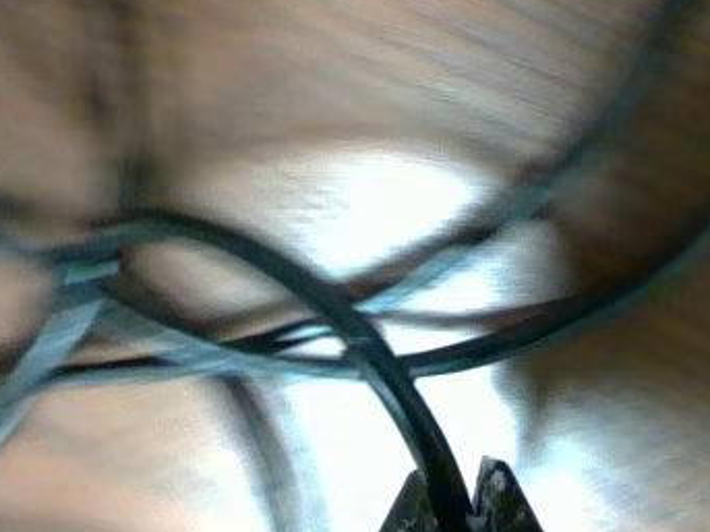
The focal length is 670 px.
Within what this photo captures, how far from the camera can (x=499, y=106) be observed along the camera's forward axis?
3.94 inches

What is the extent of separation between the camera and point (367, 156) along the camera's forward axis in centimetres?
11.0

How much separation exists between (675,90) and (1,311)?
0.447ft

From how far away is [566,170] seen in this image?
98mm

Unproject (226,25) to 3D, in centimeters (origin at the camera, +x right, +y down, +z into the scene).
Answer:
(-2.0, -3.9, 11.4)

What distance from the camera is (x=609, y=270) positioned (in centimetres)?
9.9

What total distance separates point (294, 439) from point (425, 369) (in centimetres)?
3.1

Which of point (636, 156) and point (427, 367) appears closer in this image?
point (636, 156)

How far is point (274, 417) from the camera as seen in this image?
130mm

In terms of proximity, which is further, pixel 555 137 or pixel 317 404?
pixel 317 404

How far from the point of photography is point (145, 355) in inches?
5.43

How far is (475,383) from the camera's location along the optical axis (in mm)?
113

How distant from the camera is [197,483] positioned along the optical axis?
14.2 cm

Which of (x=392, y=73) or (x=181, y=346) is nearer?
(x=392, y=73)

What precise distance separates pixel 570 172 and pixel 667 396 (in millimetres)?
39

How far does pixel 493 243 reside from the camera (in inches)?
4.16

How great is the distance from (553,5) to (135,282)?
0.295 feet

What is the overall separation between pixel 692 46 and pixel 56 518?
16.1cm

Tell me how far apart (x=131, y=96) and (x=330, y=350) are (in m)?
0.056

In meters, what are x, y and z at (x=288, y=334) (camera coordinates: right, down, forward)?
(-0.012, 0.012, 0.124)

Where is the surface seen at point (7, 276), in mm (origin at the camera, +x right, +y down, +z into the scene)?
(-70, 2, 146)
